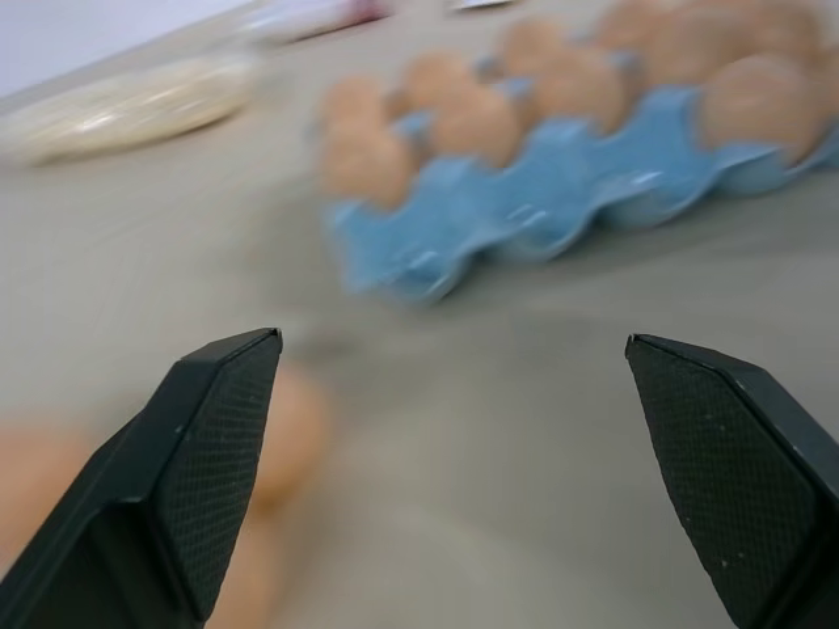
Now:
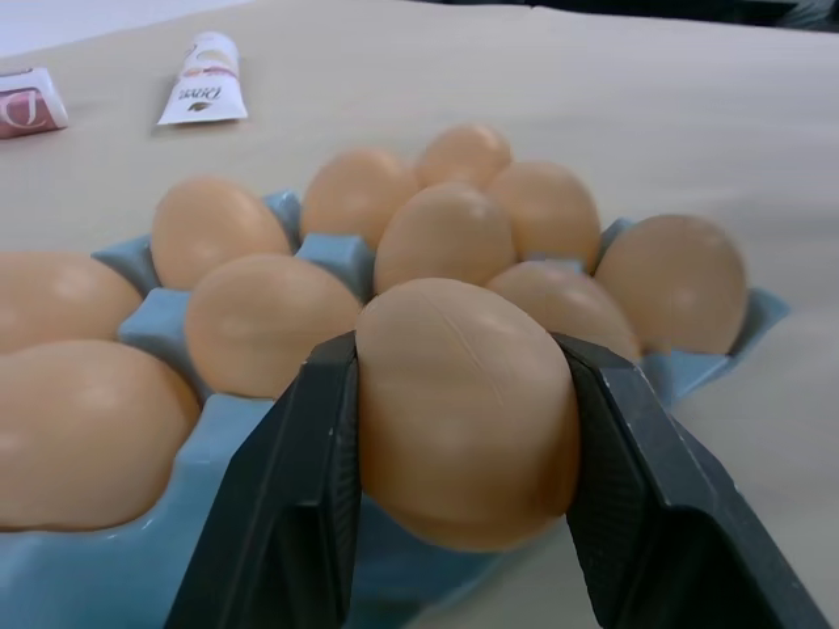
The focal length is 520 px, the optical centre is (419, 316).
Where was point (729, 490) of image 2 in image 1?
on the gripper
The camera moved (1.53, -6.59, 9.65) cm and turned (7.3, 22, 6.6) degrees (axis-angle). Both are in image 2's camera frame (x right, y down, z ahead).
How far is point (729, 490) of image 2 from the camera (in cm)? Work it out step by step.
Same point in image 1: it moves with the camera, so can't triangulate
Estimated depth ≈ 6.2 cm
